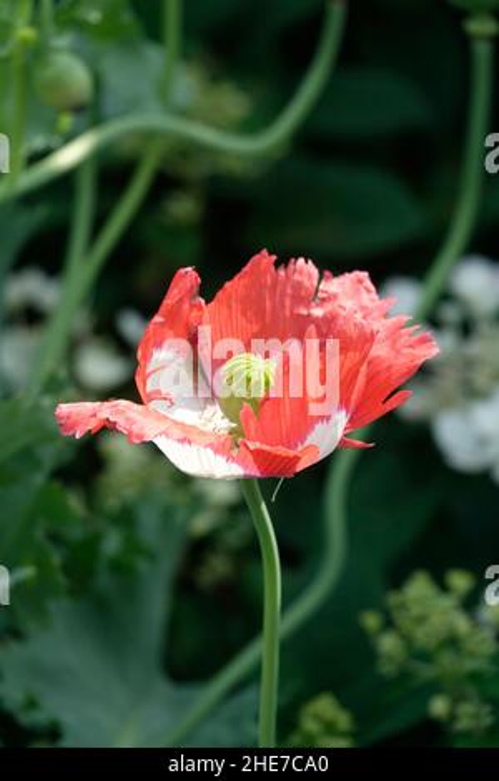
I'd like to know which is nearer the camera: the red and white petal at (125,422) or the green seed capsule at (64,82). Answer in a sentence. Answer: Comparing how far the red and white petal at (125,422) and the green seed capsule at (64,82) are from the camera, the nearer is the red and white petal.
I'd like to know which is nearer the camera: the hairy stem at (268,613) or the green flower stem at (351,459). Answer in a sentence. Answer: Comparing how far the hairy stem at (268,613) and the green flower stem at (351,459) are from the camera, the nearer is the hairy stem.
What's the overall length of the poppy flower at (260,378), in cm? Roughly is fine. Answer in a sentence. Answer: Measured along its longest side, the poppy flower at (260,378) is about 9 centimeters.
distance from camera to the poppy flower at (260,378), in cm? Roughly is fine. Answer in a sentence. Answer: The distance from the camera to the poppy flower at (260,378) is 64 centimeters.
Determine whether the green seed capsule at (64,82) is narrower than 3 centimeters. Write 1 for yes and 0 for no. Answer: 1
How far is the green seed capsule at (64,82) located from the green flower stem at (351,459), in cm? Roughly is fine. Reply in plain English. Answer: Straight-line distance, the green seed capsule at (64,82) to the green flower stem at (351,459): 18 centimeters.
